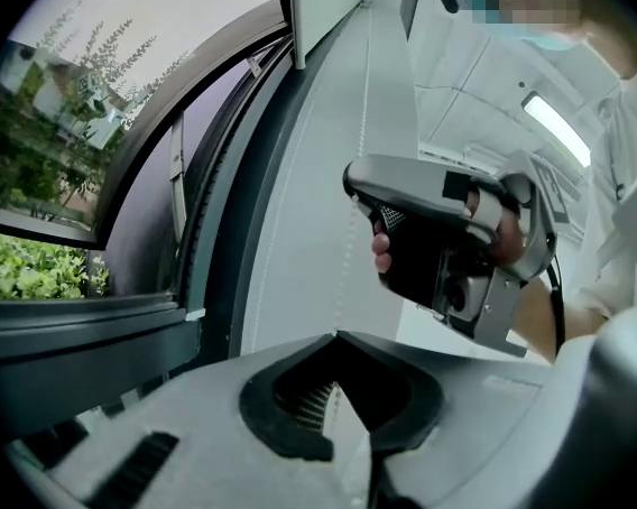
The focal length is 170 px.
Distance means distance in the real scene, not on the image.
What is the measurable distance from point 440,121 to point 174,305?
2166mm

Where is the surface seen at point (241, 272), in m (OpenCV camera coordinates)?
(-0.104, 0.025, 0.218)

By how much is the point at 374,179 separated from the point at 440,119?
199.7 centimetres

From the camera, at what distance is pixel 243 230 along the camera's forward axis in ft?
0.722

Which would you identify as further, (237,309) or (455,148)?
(455,148)

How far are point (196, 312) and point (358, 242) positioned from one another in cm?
23.3

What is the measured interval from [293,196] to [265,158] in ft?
0.236

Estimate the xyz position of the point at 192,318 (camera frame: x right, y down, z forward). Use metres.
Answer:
(-0.156, 0.079, 0.175)

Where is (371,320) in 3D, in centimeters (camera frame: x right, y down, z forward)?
(7.2, 9.0, 21.6)

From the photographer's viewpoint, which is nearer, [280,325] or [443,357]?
[443,357]

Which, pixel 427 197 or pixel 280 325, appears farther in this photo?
pixel 280 325

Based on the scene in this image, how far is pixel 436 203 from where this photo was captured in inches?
3.17

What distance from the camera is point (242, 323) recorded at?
0.226 meters

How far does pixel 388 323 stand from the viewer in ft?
0.695

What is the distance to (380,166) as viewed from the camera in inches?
3.73

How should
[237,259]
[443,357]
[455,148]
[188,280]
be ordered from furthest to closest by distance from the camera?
[455,148]
[237,259]
[188,280]
[443,357]

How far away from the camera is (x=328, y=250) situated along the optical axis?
9.39 inches

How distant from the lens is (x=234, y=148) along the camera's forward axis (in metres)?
0.195

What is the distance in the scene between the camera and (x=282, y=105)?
9.32 inches

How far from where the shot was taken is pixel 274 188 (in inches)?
9.92

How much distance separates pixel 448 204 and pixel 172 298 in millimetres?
277

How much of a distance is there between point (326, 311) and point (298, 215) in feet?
0.478

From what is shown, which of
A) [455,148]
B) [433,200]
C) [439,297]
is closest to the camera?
[433,200]
